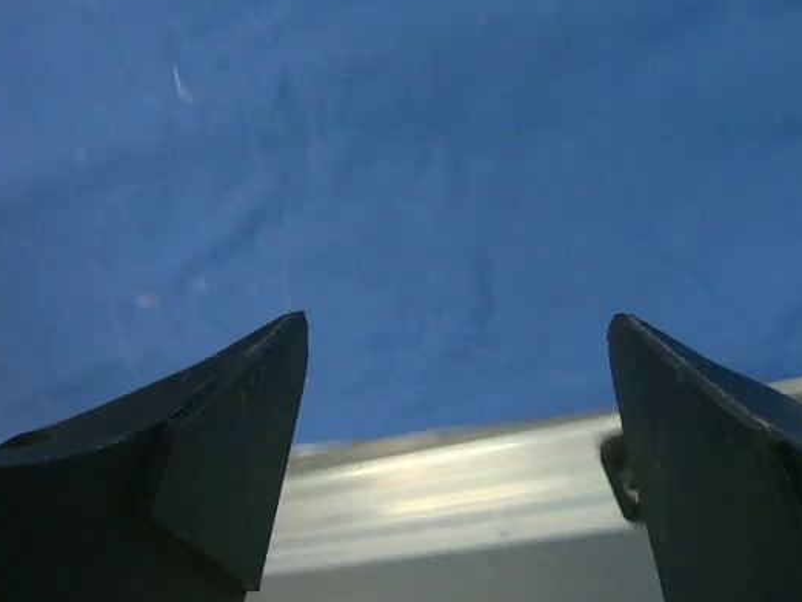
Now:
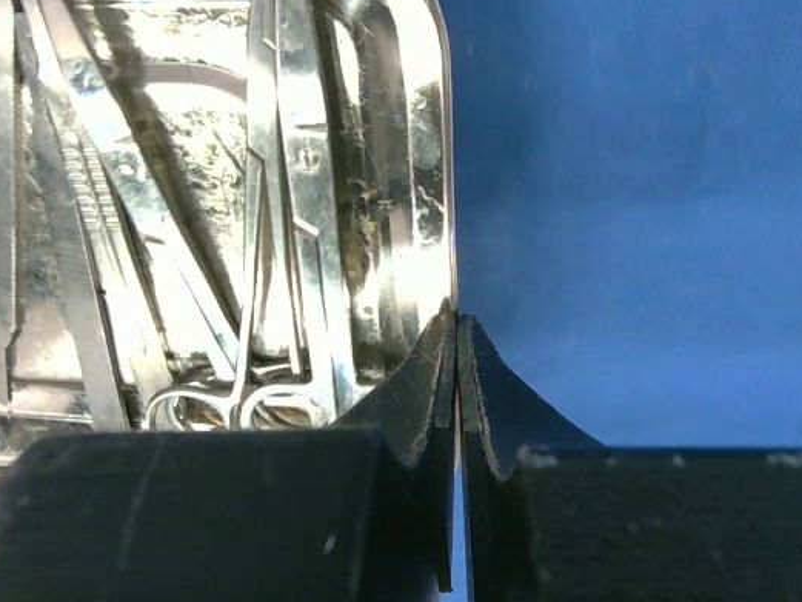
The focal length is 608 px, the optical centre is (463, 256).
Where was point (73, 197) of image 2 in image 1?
out of view
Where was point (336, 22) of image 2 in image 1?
out of view
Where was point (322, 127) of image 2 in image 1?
out of view
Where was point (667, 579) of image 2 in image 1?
on the gripper
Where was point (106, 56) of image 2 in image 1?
out of view
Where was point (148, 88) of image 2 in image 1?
out of view
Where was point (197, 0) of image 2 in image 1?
out of view
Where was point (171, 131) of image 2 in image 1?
out of view
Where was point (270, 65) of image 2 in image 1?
out of view
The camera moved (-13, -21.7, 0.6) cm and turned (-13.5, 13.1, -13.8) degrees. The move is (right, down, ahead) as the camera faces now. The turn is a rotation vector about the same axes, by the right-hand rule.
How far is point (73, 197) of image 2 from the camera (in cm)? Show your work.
Match in image 1: out of view, so can't triangulate
Depth by eye ≈ 14.8 cm
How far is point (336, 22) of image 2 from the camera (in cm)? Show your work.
Match in image 1: out of view, so can't triangulate
Depth by eye ≈ 12.9 cm
